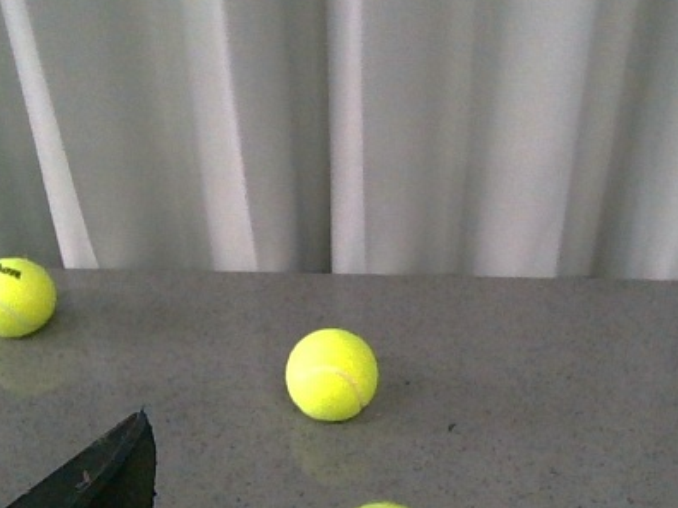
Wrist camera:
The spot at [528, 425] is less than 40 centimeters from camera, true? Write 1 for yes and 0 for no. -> 0
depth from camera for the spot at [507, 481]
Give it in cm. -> around 44.9 centimeters
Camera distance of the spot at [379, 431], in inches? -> around 19.5 inches
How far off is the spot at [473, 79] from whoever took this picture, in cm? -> around 64.1 centimeters
